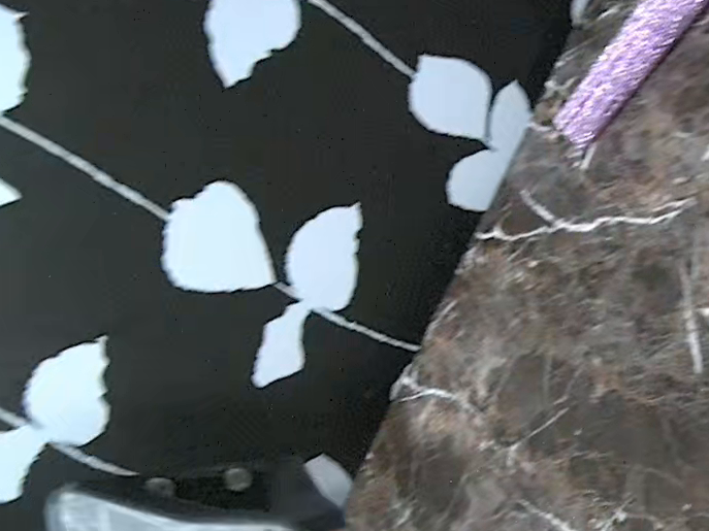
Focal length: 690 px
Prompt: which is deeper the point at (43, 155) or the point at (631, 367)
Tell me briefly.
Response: The point at (43, 155) is further.

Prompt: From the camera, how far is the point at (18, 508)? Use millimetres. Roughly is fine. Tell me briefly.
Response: About 742 mm.

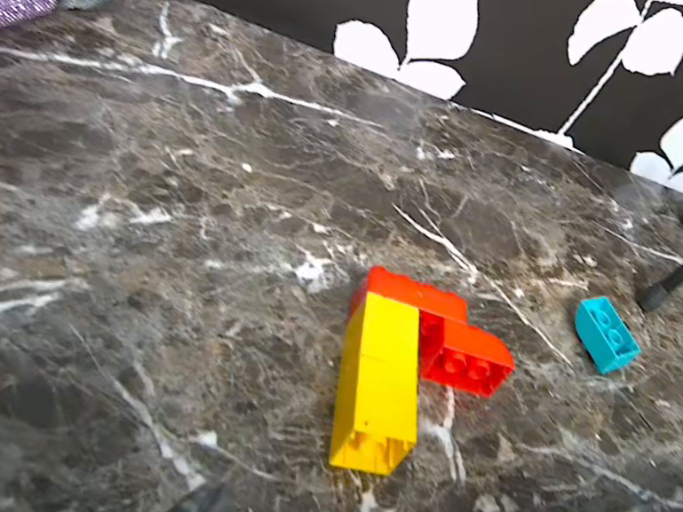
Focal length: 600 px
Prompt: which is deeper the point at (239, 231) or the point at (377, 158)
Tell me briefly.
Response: The point at (377, 158) is further.

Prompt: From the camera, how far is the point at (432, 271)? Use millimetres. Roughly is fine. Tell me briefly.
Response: About 424 mm.

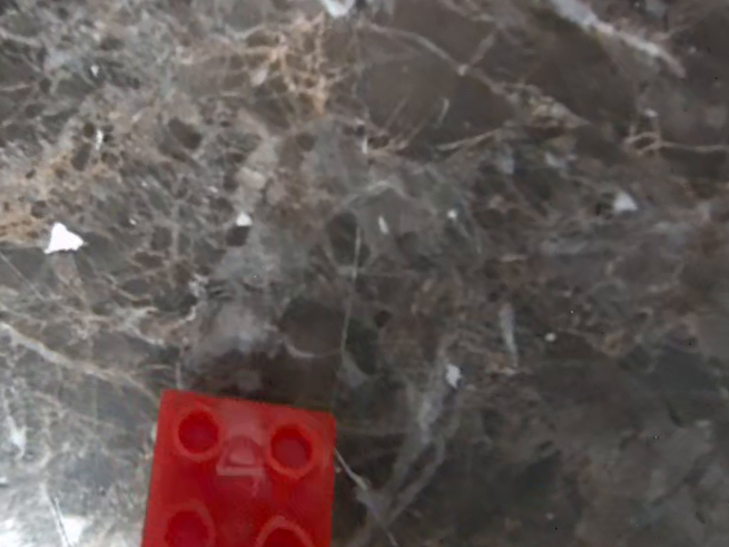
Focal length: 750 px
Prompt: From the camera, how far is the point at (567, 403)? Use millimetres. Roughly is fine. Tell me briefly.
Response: About 168 mm.

